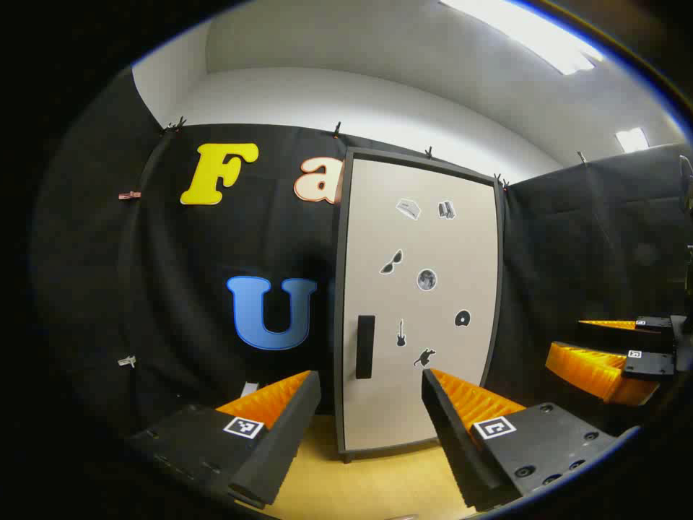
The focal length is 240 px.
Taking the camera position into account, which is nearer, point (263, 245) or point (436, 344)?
point (436, 344)

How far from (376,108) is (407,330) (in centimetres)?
132.4

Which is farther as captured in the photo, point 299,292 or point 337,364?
point 299,292

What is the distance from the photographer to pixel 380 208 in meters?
0.45

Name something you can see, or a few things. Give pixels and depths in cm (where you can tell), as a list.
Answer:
- tall beige cabinet (420, 303): 44.5 cm
- black vertical handle (364, 347): 39.4 cm
- wooden tabletop (372, 484)

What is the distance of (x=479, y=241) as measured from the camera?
1.536ft

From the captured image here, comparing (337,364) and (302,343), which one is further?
(302,343)

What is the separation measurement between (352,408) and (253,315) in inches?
20.07

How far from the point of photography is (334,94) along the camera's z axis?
102.0cm

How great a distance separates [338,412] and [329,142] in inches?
43.31

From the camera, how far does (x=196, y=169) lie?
758 mm

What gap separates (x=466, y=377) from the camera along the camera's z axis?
449 mm

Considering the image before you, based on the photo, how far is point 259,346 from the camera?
75.5cm

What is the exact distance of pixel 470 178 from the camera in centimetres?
48.0

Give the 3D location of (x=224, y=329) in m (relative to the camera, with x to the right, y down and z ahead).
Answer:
(-0.458, 0.286, 0.735)

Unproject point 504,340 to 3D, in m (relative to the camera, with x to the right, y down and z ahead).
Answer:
(0.857, 0.508, 0.979)

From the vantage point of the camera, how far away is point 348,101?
103.2 cm

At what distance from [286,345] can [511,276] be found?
1.20 meters
